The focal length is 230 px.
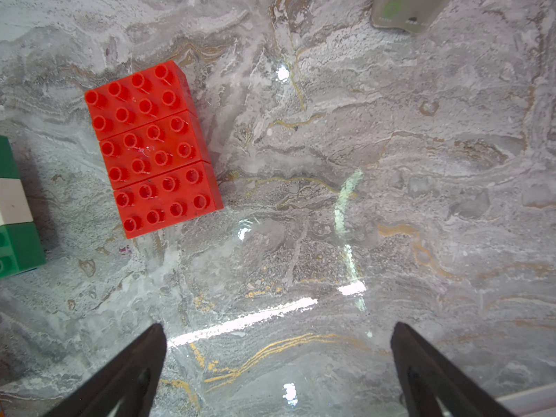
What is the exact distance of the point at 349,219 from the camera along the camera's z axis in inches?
7.42

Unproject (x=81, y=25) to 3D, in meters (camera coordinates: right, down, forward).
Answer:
(-0.163, -0.141, 0.190)

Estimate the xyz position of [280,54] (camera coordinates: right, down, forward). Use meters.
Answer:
(0.002, -0.115, 0.185)

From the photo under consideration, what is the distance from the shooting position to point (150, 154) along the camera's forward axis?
0.506ft

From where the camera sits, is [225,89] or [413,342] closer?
[413,342]

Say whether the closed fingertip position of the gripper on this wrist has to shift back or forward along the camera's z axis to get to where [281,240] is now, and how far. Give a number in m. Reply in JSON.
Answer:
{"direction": "forward", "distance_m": 0.095}

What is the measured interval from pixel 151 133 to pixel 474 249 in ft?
0.82

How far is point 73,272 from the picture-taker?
199mm

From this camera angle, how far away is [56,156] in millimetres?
195

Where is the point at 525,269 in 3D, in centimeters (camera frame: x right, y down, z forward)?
(19.4, 4.5, 18.5)

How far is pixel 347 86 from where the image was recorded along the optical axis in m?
0.18

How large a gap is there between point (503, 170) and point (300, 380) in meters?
0.22

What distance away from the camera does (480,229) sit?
185 millimetres

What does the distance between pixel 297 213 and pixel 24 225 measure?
20.3 centimetres

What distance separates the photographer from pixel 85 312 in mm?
200

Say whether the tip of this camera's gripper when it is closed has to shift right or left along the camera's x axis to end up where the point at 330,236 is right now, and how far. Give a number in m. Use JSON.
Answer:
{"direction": "right", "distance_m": 0.043}

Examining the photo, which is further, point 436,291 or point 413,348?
point 436,291

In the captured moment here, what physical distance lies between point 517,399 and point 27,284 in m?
0.41

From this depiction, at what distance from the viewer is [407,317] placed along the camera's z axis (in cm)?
19.0

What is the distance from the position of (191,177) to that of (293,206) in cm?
8.1

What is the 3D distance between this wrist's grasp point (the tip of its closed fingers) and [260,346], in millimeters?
116

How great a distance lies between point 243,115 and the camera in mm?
188

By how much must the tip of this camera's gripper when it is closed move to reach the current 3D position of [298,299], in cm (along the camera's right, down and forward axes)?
(1.7, 2.0, 9.7)

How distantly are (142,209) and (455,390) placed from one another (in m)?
0.17

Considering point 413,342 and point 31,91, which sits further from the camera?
point 31,91
